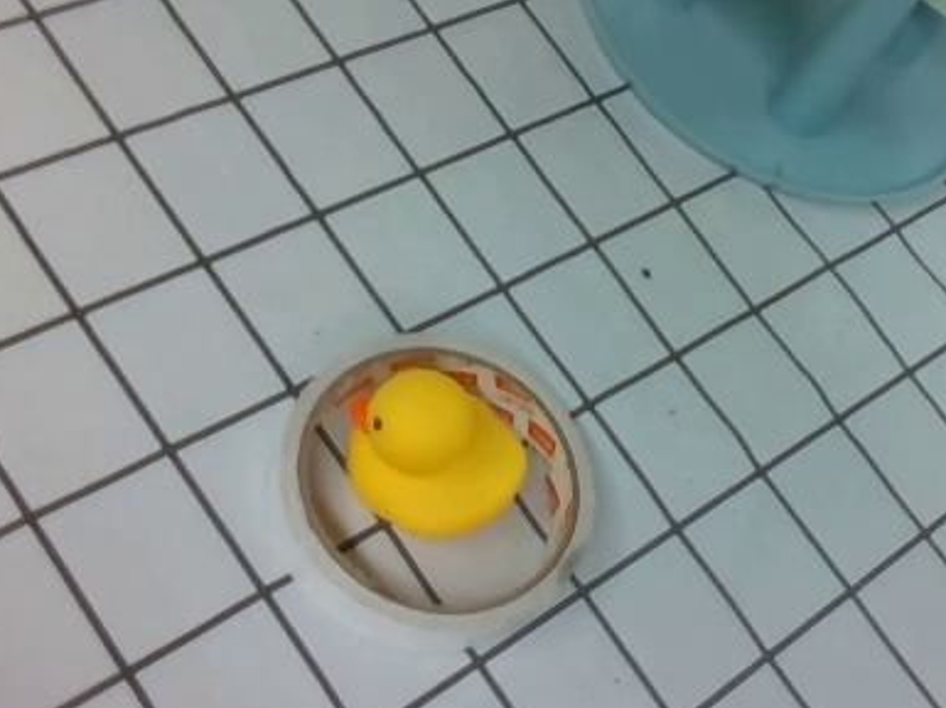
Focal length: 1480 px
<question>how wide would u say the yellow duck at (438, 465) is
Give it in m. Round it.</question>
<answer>Approx. 0.05 m.</answer>
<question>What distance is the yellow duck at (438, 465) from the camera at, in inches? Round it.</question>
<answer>Approx. 16 in.</answer>
